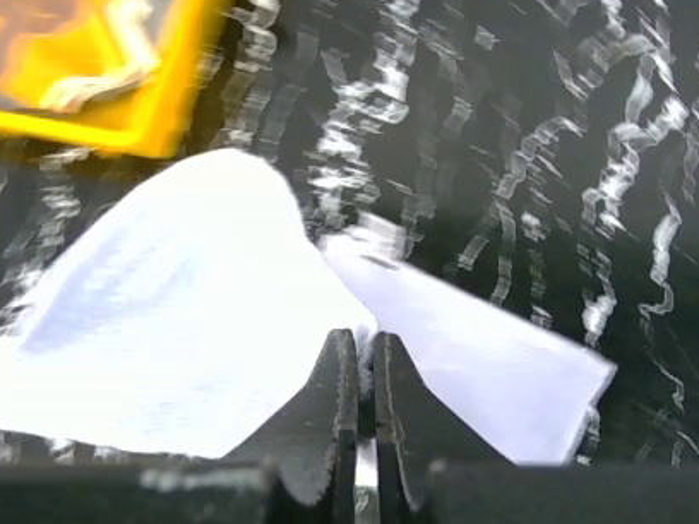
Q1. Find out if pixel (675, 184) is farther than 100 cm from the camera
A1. no

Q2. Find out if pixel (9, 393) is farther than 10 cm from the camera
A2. yes

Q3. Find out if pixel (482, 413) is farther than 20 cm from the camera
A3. yes

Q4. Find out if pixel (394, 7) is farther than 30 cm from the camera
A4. yes

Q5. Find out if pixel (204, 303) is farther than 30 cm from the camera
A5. no

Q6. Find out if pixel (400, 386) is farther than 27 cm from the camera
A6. no

